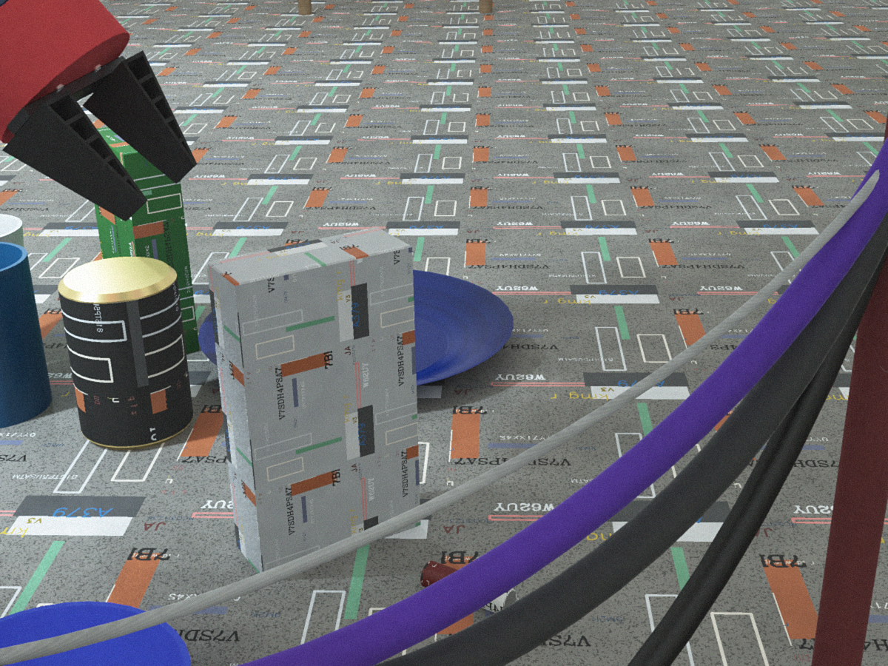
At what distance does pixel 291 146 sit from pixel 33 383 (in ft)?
2.353

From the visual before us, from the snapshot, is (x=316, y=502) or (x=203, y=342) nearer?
(x=316, y=502)

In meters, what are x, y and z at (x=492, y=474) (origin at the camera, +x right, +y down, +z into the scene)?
(0.011, 0.032, 0.266)

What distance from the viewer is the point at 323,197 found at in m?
1.260

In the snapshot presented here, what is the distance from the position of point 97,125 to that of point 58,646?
1.466 m

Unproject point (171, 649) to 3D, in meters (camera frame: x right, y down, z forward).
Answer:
(-0.124, 0.143, 0.527)

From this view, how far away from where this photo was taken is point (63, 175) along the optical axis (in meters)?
0.569

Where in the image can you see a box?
(317, 391)

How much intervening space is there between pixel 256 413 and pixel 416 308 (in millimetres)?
377

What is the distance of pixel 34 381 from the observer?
79.8 cm

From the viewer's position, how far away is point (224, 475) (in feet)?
2.386

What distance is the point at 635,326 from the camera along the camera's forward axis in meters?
0.927

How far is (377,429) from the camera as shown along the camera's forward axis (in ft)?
2.071

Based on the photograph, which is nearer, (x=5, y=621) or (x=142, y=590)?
(x=5, y=621)

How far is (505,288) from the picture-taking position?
3.301 ft

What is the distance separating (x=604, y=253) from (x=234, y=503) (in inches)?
21.37

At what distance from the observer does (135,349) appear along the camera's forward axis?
72.9cm

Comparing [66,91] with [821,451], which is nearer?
[66,91]
